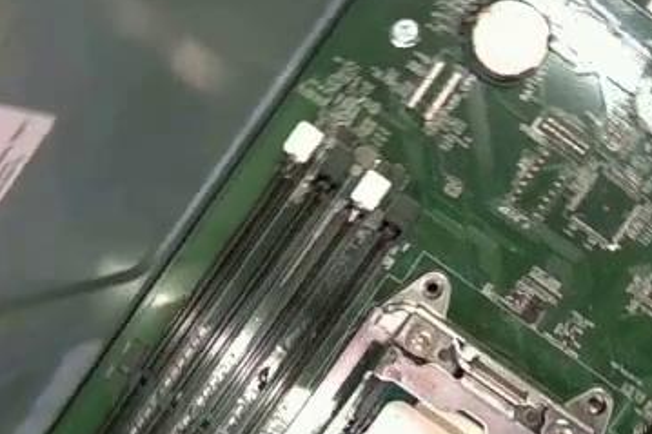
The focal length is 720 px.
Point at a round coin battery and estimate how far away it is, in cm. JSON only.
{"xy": [507, 40], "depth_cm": 19.2}
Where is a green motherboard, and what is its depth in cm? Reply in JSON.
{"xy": [638, 258], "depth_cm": 20.2}
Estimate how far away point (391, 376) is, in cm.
19.5
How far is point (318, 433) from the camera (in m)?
0.20
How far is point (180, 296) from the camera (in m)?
0.20
